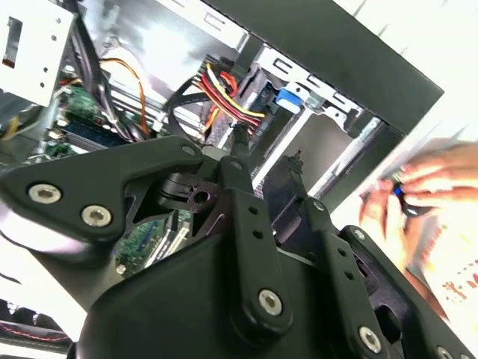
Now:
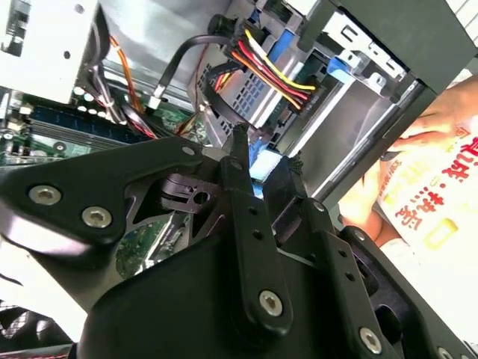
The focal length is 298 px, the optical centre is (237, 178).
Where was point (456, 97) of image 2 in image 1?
out of view
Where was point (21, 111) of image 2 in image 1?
[58, 123]
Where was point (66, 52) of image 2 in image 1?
[45, 68]
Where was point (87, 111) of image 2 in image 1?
[110, 129]
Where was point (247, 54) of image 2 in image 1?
[207, 84]
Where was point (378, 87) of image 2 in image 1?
[339, 121]
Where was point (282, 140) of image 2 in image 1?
hidden
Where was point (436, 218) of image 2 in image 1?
out of view
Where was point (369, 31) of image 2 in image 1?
[302, 64]
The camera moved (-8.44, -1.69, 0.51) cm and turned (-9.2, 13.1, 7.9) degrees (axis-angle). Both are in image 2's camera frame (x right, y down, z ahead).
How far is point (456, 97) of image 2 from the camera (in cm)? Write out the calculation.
Same point in image 1: out of view, so can't triangulate
Depth by eye ≈ 47.3 cm
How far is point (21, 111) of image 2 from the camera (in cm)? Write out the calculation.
Same point in image 1: (58, 123)
Lens distortion: small
Corrected for the turn = (58, 123) rotated by (9.2, -13.1, -7.9) degrees = (-75, 92)
Parallax in x = -75 − 21 = -96 px
Pixels from centre = -75 − 237 = -312 px
Depth = (focal length × move right − pixels from centre × move ahead) ÷ parallax = (298 × (-8.44) − (-312) × 0.51) ÷ (-96) = (-2515.12 − (-159.12)) ÷ (-96) = -2356 ÷ (-96) = 24.5 cm
